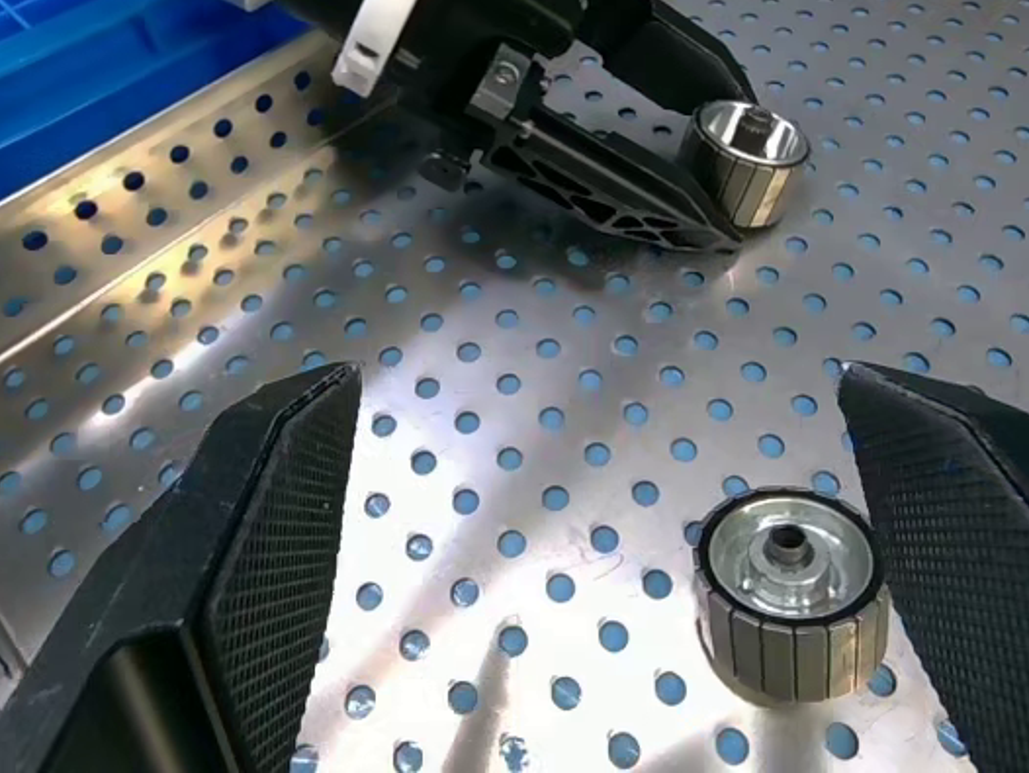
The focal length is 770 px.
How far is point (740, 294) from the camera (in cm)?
21.2
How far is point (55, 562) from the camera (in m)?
0.18
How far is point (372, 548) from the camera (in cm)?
17.6
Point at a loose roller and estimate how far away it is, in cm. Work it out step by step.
Pixel: (793, 615)
Opposite edges: (787, 491), (798, 702)
Apparent size = sqrt((798 - 787)**2 + (702 - 491)**2) = 211 px
Actual size ~ 4.0 cm
Distance = focal length * actual size / apparent size = 770 * 4.0 / 211 = 14.6 cm
